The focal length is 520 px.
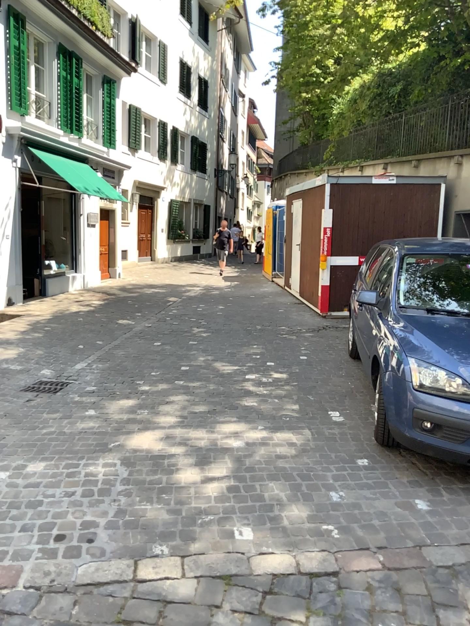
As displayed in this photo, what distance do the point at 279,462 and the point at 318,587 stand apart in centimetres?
117

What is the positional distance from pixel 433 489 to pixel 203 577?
62.0 inches

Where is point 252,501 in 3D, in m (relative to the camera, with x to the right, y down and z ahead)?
(0.09, 1.08, 2.95)

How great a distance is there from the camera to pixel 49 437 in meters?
3.79

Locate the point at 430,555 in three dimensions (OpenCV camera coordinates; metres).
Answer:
(0.95, 1.19, 2.53)

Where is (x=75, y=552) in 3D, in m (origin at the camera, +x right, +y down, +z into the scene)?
(-0.76, 1.14, 2.46)

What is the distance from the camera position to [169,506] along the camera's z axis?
2879 mm

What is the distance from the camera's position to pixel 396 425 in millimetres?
3285

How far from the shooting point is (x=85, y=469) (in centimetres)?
329

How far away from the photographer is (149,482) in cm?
314

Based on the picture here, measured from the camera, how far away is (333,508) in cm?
291

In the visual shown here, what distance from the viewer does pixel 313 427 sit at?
4051mm

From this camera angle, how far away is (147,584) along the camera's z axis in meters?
2.26

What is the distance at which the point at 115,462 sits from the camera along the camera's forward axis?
3.40 meters

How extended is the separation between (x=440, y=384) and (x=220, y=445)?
1539 millimetres
